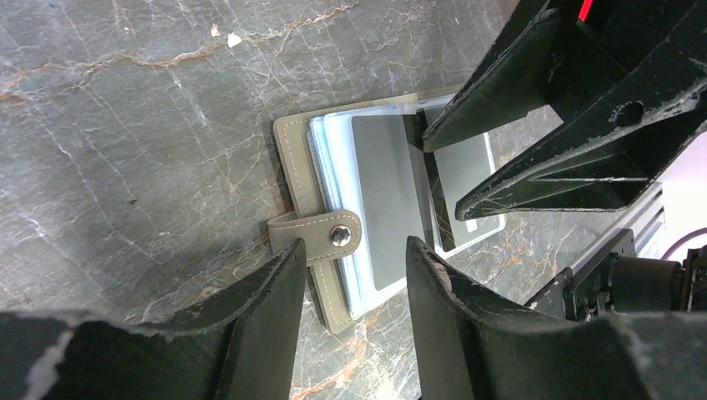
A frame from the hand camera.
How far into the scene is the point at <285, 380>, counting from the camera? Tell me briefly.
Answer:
0.105 meters from the camera.
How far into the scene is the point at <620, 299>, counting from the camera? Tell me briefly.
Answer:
0.369 meters from the camera.
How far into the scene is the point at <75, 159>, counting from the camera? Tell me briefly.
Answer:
0.116 meters from the camera.
